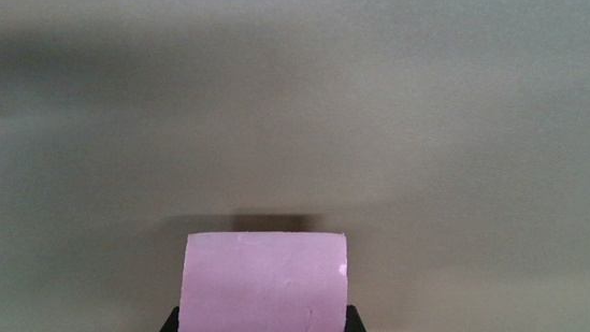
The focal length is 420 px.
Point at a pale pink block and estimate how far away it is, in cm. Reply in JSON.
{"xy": [263, 303], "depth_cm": 13.3}
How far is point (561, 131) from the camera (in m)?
0.173
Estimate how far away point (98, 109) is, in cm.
17.2
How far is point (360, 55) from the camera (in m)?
0.161
